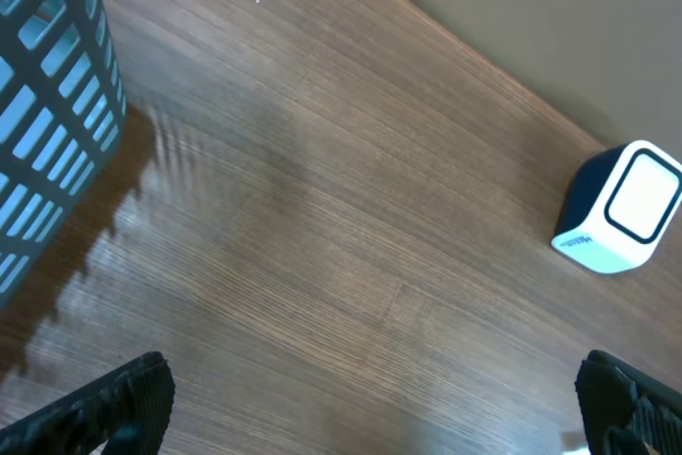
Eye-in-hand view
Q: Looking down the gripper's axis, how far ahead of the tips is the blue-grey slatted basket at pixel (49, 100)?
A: 13.8 centimetres
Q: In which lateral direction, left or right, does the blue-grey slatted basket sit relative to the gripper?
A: left
